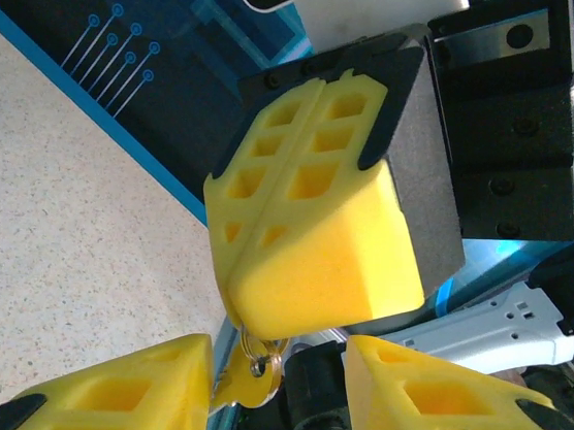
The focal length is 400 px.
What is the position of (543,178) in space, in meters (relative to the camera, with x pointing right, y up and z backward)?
(0.069, 0.010, -0.110)

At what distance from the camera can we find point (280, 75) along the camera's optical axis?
136 millimetres

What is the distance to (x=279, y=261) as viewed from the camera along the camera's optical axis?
0.074m

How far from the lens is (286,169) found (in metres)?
0.089

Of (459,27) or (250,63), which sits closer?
(459,27)

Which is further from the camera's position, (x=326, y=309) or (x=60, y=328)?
(x=60, y=328)

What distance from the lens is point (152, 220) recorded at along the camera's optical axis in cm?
55.4

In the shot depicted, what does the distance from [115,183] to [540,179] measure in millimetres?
528

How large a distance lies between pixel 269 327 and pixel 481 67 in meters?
0.092

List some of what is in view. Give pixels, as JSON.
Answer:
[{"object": "key", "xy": [245, 379]}, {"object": "small ring", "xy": [255, 348]}]

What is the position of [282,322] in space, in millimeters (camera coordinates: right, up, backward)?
(-1, -21, -78)

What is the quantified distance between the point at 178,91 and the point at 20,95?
8.45 inches

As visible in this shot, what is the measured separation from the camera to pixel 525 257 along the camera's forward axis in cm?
66.6

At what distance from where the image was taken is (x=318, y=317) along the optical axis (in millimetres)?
79

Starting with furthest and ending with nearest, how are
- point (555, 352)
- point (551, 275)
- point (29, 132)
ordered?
1. point (29, 132)
2. point (551, 275)
3. point (555, 352)

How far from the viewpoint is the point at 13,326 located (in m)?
0.332

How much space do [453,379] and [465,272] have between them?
684mm

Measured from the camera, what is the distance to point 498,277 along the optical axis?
0.689 meters
